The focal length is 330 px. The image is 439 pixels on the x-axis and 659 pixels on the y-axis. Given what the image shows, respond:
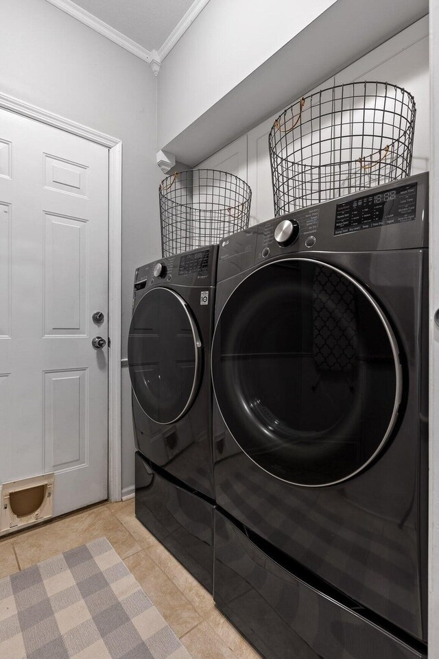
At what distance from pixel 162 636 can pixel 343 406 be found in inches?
37.9

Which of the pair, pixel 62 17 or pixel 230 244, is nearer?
pixel 230 244

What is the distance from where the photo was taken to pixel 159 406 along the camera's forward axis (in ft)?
4.57

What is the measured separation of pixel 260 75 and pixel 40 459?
2.01 meters

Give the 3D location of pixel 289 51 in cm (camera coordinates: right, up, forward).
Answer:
(27, 106, 125)

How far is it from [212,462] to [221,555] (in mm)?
300

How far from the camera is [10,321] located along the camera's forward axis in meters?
1.54

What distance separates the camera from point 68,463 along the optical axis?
170cm

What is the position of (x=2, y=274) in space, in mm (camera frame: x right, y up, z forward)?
(-1004, 254, 1526)

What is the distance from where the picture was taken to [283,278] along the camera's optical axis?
0.85 m

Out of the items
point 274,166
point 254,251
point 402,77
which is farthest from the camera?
point 274,166

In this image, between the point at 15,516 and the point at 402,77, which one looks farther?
the point at 15,516

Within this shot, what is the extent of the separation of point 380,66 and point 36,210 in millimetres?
1590

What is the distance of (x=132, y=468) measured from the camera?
191cm

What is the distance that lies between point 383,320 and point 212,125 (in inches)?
60.0

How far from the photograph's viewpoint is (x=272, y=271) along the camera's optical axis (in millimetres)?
886

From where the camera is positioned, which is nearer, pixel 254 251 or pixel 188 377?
pixel 254 251

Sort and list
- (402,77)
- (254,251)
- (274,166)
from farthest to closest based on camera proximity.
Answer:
(274,166)
(402,77)
(254,251)

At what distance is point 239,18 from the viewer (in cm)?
142

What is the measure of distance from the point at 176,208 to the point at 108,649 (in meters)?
1.99

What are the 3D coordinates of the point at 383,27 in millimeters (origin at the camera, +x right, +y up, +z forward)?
(577, 1063, 1160)

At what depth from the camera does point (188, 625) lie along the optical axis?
1076 millimetres

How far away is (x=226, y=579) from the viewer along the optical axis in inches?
42.5
